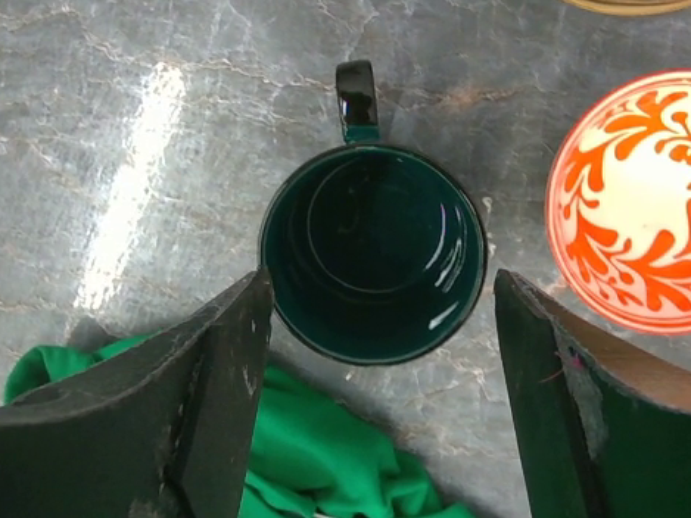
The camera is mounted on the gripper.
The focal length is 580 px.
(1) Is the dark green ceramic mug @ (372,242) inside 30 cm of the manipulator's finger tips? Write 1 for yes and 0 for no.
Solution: 1
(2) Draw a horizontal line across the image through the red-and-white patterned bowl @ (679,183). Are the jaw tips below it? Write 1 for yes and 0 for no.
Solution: 1
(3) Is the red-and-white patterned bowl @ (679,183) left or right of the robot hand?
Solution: right
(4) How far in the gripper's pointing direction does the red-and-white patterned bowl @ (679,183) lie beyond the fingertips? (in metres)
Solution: 0.114
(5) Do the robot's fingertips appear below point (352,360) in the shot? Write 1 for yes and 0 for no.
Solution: 0
